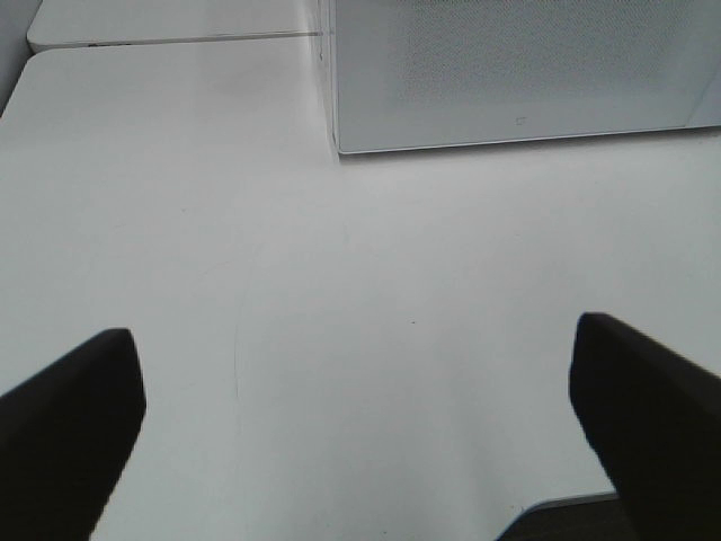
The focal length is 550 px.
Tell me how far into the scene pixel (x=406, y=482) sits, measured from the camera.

353 millimetres.

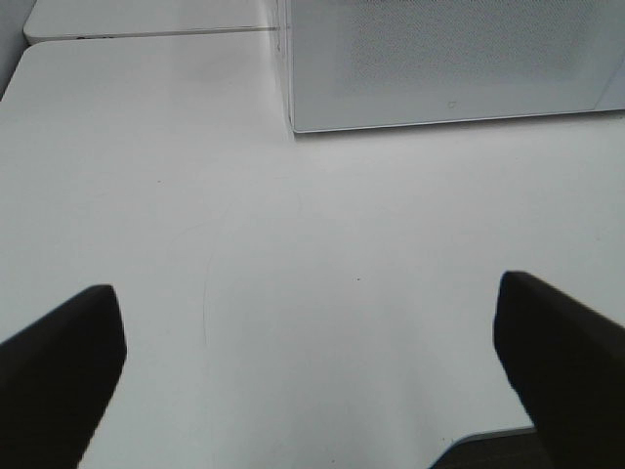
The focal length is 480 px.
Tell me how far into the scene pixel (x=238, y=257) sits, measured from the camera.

453 millimetres.

